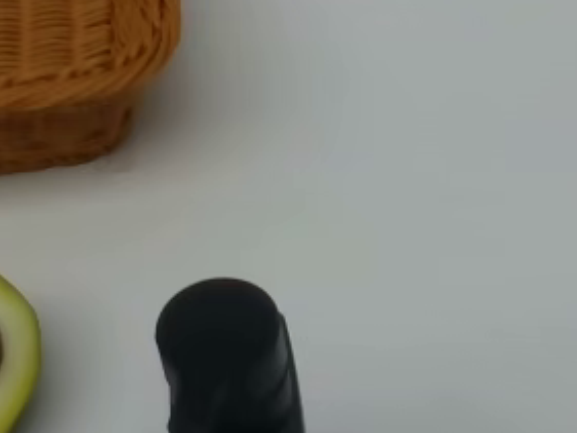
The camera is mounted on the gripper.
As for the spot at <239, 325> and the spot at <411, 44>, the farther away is the spot at <411, 44>.
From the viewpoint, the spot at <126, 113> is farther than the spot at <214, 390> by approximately 24 cm.
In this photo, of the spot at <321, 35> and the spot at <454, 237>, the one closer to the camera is the spot at <454, 237>.
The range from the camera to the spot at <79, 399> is 46 cm.
